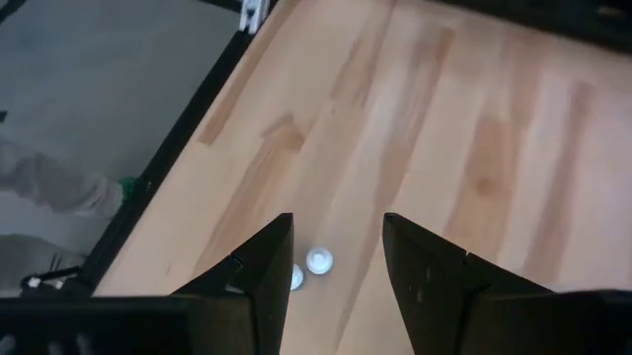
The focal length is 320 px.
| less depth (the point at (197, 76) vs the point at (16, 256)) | The point at (16, 256). |
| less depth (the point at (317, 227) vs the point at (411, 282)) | The point at (411, 282). |
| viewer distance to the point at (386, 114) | 29.1 cm. |
